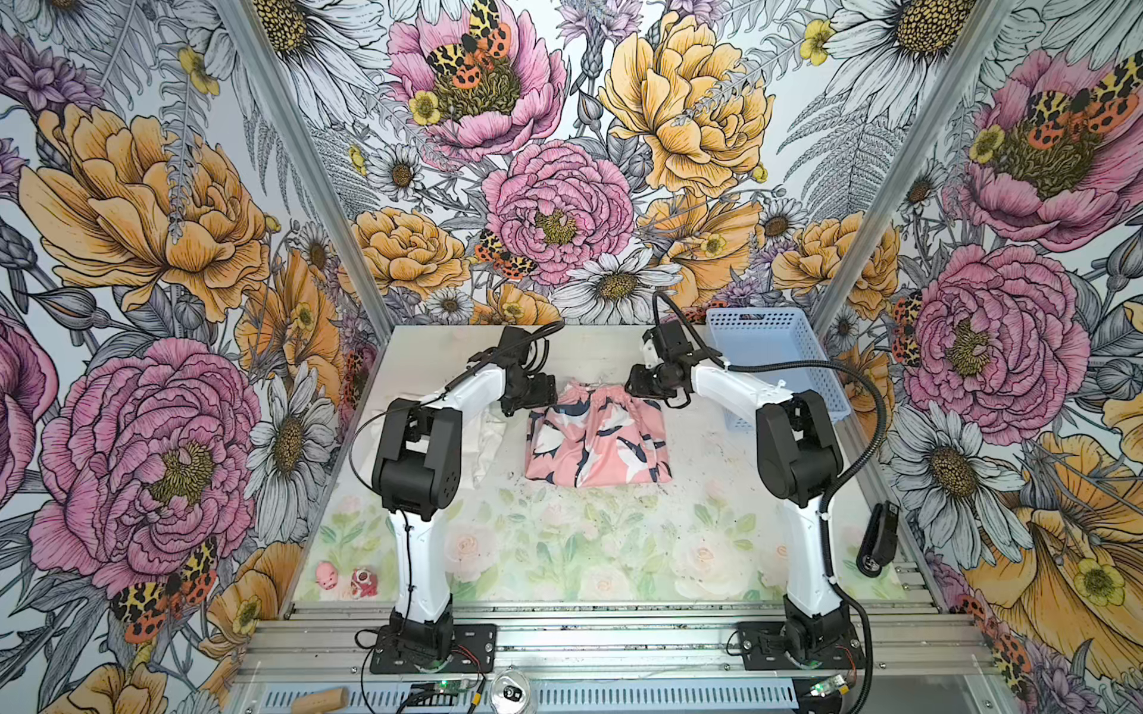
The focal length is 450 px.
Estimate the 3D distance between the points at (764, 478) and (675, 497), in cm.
33.0
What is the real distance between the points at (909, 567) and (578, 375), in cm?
78.0
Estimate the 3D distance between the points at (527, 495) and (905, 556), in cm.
74.8
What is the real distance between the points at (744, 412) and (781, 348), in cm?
61.3
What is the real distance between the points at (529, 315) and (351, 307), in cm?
44.2
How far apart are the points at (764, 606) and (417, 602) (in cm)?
60.0
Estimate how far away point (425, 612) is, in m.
0.633
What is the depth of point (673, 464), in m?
0.974
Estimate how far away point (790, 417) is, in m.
0.622
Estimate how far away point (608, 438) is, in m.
0.968
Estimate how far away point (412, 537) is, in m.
0.583
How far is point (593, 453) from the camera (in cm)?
93.3
